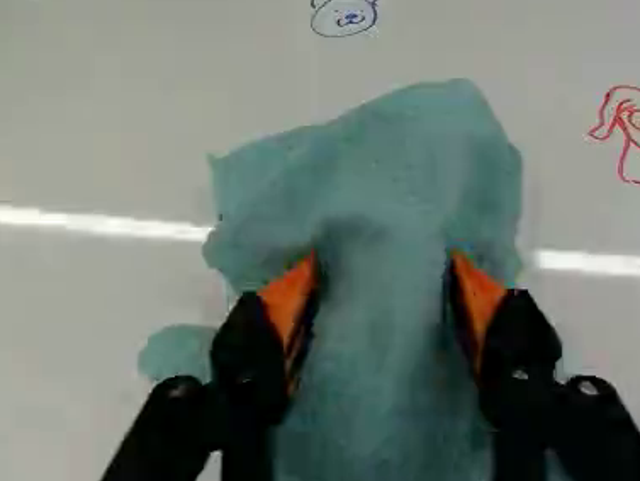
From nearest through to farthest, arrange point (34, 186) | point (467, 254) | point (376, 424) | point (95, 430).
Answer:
1. point (376, 424)
2. point (467, 254)
3. point (95, 430)
4. point (34, 186)

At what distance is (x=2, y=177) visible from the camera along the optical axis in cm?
28.9

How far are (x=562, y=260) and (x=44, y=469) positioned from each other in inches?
10.29

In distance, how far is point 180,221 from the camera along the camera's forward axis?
0.253m

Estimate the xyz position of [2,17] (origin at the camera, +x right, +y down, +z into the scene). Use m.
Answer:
(-0.282, -0.200, 0.384)

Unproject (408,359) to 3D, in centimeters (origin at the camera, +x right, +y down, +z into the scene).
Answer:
(3.4, 4.5, 15.7)

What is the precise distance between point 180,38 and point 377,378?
31.5cm

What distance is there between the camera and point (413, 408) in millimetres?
155

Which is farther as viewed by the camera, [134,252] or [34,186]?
[34,186]

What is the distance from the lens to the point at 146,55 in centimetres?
33.3

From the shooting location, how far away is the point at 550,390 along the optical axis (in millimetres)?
118

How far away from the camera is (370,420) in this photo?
0.154 metres

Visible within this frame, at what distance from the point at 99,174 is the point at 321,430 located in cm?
21.8

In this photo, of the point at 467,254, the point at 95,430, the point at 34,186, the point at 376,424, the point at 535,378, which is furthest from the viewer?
the point at 34,186

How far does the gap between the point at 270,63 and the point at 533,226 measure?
226mm

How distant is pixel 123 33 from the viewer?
1.152 ft

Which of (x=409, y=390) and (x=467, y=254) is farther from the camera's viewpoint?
(x=467, y=254)

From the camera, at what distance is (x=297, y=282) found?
0.554 feet

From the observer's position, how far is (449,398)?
0.159m

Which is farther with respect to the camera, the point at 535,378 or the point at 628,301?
the point at 628,301

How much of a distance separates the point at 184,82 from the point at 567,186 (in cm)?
27.9

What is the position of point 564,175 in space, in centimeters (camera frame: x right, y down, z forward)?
(14.9, -3.9, 22.7)

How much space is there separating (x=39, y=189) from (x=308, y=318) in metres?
0.217
